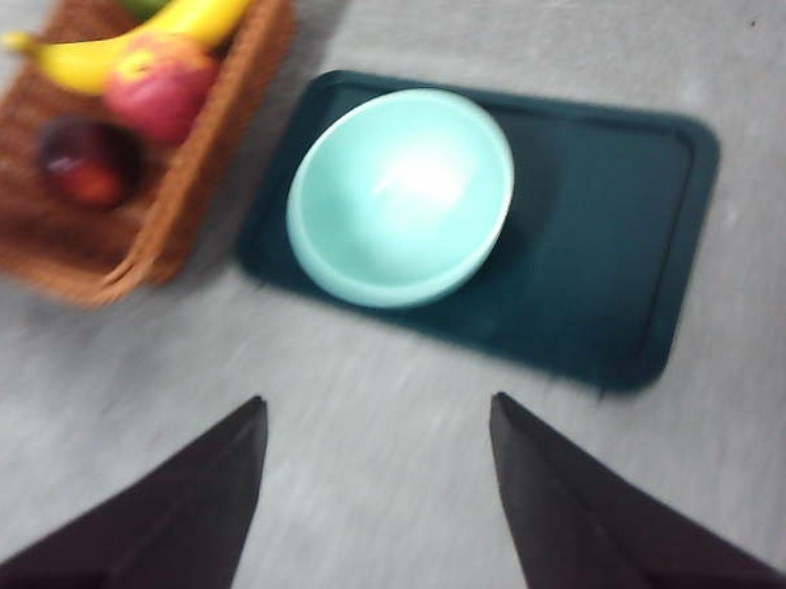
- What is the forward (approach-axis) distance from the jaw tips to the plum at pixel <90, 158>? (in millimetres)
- 292 millimetres
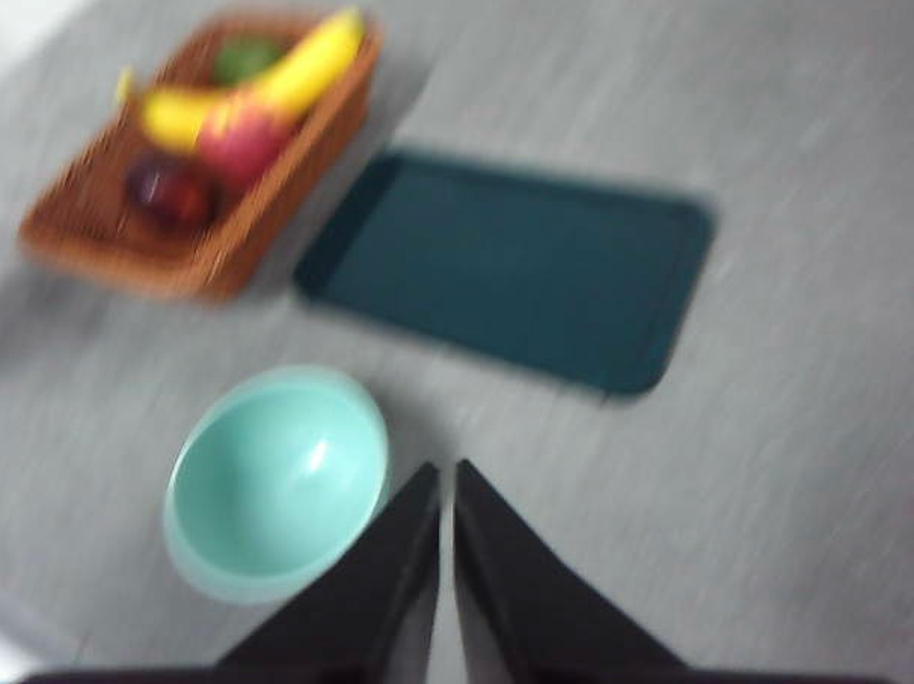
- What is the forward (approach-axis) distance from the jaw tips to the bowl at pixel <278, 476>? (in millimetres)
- 247 millimetres
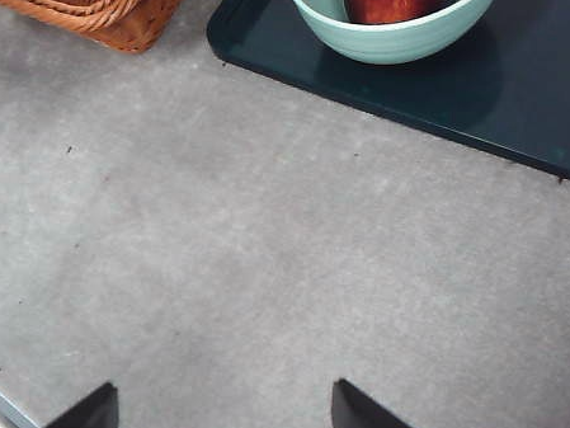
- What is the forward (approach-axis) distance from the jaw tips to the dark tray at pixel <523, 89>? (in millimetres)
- 217 millimetres
